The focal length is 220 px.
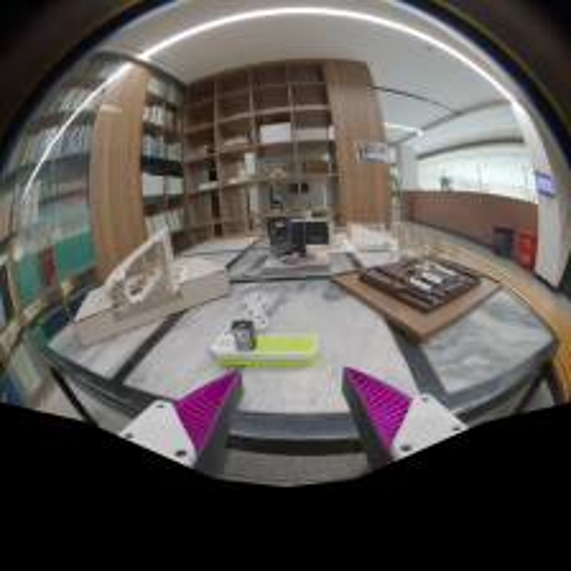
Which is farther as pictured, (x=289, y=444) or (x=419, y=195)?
(x=419, y=195)

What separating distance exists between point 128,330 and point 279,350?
0.47m

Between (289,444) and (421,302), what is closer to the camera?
(289,444)

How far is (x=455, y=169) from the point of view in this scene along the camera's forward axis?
169.34 inches

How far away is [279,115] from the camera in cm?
256.5

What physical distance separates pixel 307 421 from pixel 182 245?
130.37 inches

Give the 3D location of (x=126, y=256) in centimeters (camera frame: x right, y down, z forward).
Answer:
(-154.5, -27.8, 173.3)

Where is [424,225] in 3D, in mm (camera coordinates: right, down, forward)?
(4080, -1750, 5486)

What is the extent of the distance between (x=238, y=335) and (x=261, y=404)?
5.15 inches

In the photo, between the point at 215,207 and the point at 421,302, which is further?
the point at 215,207

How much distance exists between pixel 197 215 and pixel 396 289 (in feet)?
11.32

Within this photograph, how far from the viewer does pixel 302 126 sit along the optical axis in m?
2.93

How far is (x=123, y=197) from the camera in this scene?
160.0cm

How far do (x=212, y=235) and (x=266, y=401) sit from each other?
12.818 feet

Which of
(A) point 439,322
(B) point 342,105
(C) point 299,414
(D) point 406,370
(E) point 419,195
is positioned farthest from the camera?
(E) point 419,195

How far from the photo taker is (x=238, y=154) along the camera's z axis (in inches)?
111.04

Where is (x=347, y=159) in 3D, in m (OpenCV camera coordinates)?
(0.807, -1.638, 2.498)

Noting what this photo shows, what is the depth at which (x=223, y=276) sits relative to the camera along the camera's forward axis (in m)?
0.70

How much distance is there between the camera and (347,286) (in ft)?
2.18

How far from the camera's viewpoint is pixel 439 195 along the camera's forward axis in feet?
15.73

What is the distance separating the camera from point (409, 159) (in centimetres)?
547.2

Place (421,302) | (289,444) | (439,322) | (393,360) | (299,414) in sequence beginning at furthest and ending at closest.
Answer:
(421,302) > (439,322) > (393,360) > (299,414) > (289,444)

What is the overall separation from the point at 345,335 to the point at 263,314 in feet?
0.66
